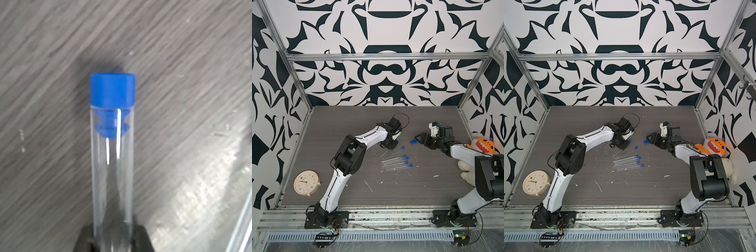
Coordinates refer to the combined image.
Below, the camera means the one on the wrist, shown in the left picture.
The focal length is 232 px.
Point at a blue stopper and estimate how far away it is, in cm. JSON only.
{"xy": [112, 89], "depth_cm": 7.6}
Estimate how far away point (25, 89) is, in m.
0.09
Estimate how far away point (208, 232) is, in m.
0.10
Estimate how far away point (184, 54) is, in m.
0.08
